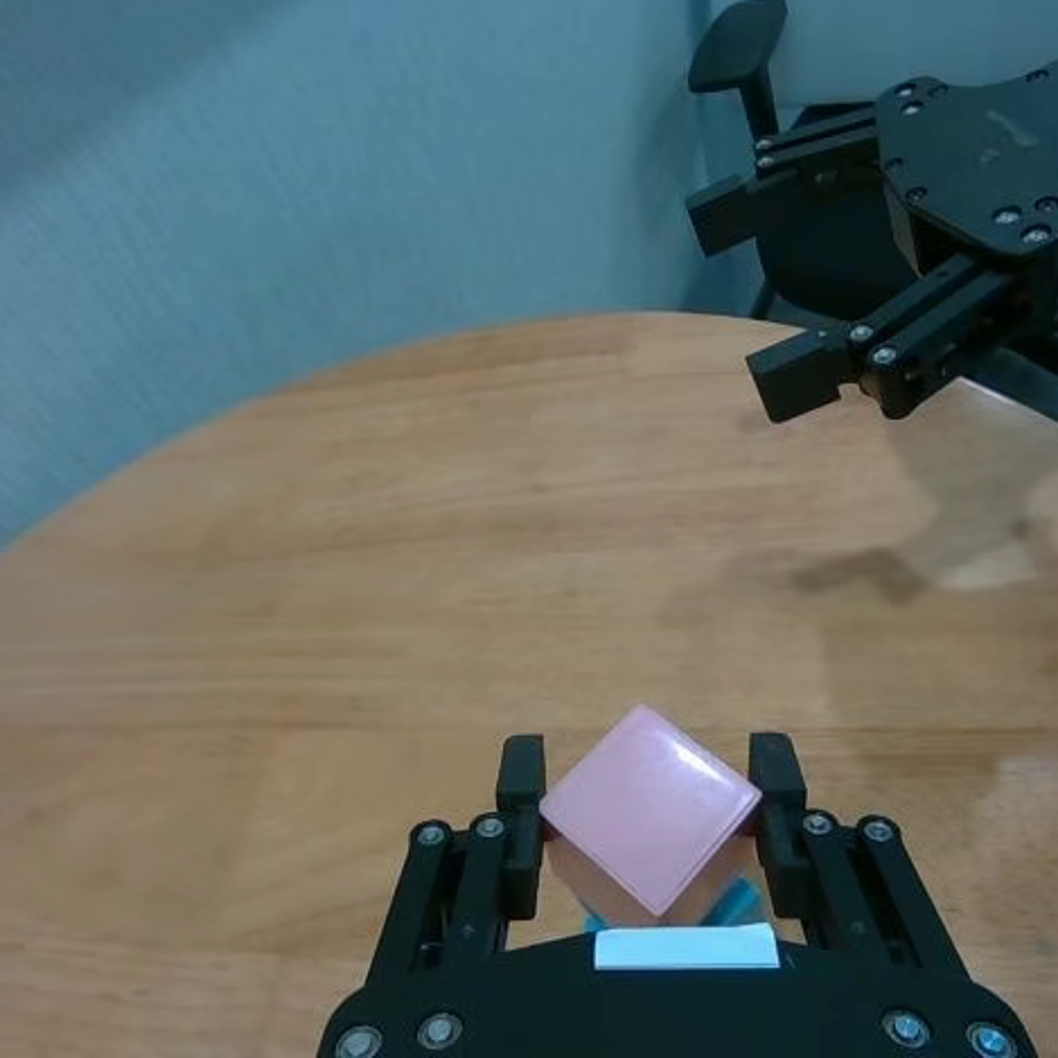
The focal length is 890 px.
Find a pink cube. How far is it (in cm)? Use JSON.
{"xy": [650, 810], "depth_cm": 15.7}
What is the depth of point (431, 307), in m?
0.755
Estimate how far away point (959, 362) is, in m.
0.207
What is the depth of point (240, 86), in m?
0.548
